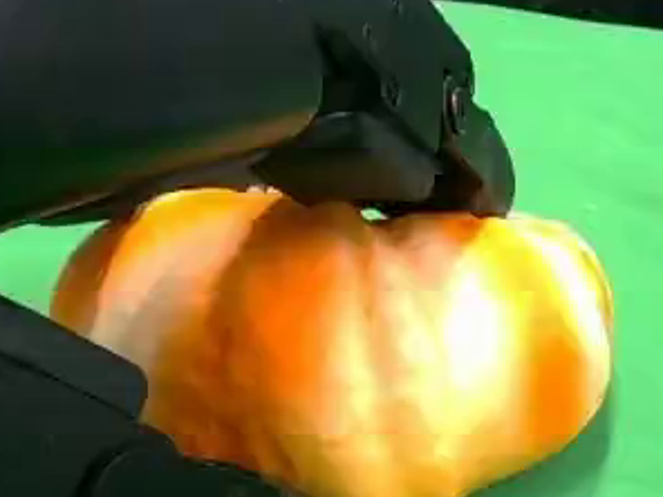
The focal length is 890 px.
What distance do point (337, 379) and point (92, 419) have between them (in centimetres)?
4.4

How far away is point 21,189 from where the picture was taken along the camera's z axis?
69mm

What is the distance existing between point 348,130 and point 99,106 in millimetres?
47

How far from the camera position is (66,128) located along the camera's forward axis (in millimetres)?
70

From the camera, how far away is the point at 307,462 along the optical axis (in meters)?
0.12

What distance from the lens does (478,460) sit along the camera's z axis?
5.41 inches

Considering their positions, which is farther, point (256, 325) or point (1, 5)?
point (256, 325)

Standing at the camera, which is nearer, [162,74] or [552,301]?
[162,74]

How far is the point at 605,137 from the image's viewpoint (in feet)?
1.06

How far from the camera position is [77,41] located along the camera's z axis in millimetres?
71

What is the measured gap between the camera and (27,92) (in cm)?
6.8

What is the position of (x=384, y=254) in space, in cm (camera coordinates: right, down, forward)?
(0.8, 0.1, 13.6)

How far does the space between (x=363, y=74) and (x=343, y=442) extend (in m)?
0.05

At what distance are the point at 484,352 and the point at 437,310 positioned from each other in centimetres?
1.0

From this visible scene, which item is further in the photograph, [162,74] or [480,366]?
[480,366]

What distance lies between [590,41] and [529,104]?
10.0 centimetres

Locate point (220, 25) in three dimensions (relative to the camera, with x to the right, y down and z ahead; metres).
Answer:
(-0.010, -0.020, 0.083)

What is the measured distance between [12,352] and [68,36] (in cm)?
3.5

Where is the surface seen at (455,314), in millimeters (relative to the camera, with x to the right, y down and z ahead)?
(19, 11, 138)

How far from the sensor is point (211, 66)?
0.08 meters

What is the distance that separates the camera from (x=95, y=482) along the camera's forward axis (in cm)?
9.0
